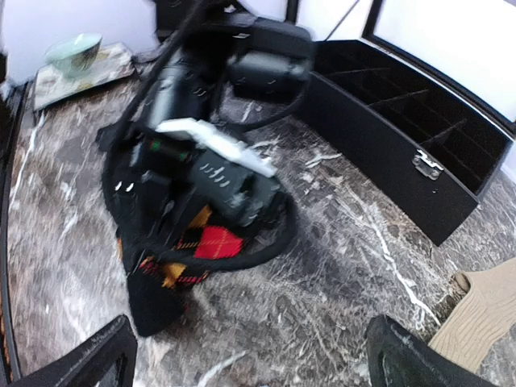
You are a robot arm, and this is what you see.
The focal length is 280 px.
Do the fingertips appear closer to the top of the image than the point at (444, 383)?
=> yes
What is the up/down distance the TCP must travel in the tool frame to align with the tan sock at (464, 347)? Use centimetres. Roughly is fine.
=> 11 cm down
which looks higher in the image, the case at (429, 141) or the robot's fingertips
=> the case at (429, 141)
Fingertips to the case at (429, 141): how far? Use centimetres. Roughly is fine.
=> 30 cm
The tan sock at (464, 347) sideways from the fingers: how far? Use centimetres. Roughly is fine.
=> 20 cm to the right
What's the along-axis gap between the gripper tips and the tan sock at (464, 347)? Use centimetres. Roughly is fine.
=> 3 cm
